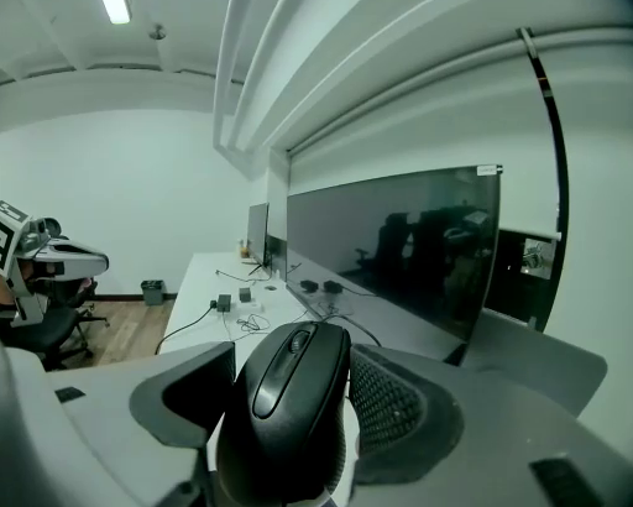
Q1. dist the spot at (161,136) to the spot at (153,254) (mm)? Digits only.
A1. 1546

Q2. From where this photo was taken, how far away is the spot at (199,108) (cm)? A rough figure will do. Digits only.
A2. 183

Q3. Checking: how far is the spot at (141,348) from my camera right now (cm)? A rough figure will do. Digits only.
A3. 115

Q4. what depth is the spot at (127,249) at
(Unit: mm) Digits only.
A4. 1691

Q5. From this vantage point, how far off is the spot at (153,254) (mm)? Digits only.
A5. 1885

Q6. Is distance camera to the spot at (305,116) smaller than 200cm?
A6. Yes.

